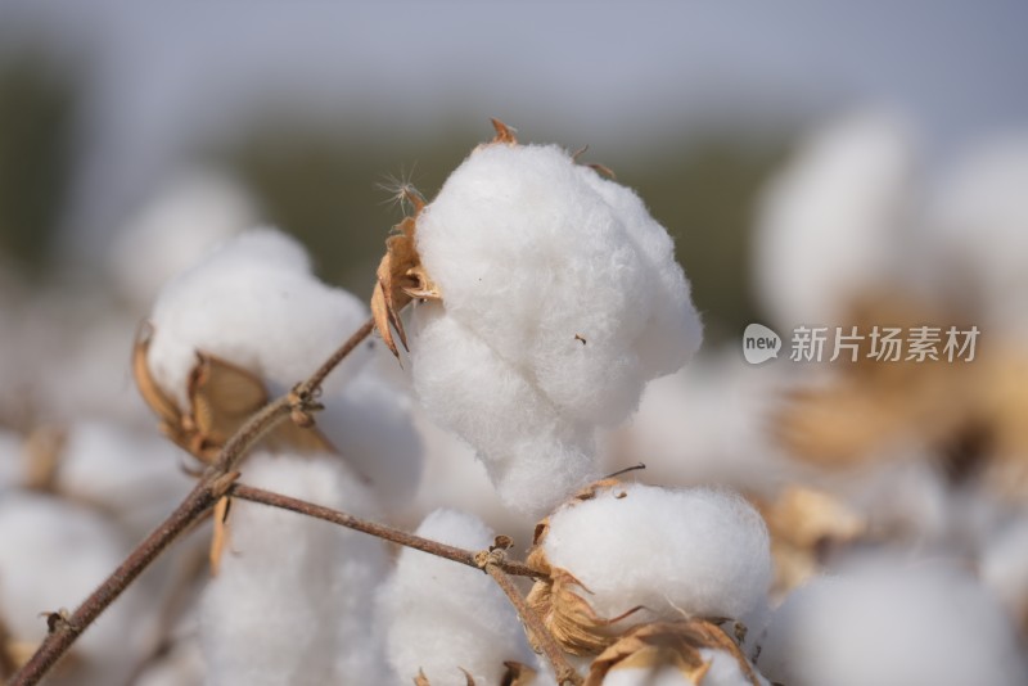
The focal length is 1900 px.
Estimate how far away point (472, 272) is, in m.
0.438
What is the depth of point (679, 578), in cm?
42.3
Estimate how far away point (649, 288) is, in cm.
44.8
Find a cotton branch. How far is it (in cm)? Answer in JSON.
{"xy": [373, 529], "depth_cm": 46.0}
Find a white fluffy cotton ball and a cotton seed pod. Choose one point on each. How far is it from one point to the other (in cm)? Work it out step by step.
White fluffy cotton ball: pixel (542, 314), depth ≈ 44.0 cm
Cotton seed pod: pixel (670, 546), depth ≈ 42.5 cm
Offset across the image ≈ 5.9 cm
Depth offset = 44.0 − 42.5 = 1.5 cm
Distance = √(offset across the image² + depth offset²) = √(5.9² + 1.5²) = 6.1 cm
